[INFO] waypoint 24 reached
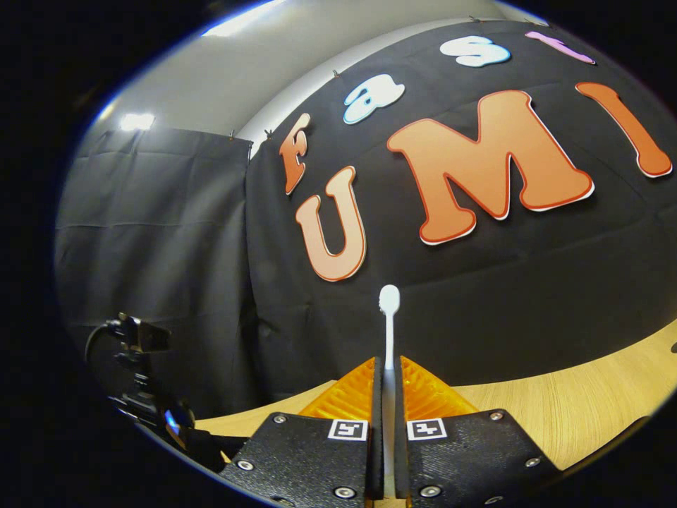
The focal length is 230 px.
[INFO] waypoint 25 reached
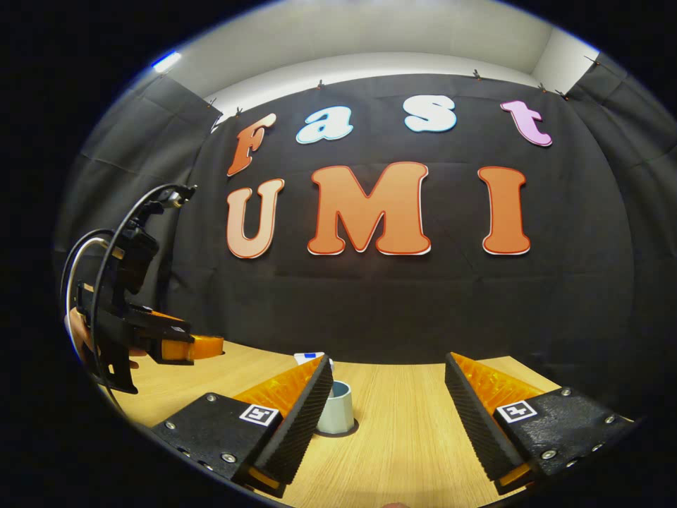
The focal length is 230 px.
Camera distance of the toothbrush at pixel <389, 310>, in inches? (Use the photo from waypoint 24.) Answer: Approximately 5.5 inches.
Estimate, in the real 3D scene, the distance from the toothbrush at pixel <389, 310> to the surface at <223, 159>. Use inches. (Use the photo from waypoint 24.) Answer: Approximately 50.4 inches.
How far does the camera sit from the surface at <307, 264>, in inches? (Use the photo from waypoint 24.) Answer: Approximately 28.8 inches.
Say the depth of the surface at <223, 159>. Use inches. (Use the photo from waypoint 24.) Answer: Approximately 40.0 inches.
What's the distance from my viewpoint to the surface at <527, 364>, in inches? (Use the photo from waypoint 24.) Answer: Approximately 10.6 inches.
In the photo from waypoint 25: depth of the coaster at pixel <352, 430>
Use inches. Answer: Approximately 10.3 inches.
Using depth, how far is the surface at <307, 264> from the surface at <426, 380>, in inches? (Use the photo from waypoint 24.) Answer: Approximately 25.8 inches.
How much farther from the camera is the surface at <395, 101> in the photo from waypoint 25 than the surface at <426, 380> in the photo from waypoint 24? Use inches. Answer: 21.9 inches.
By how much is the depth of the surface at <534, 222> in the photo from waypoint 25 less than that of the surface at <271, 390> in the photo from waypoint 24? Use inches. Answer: 10.2 inches.
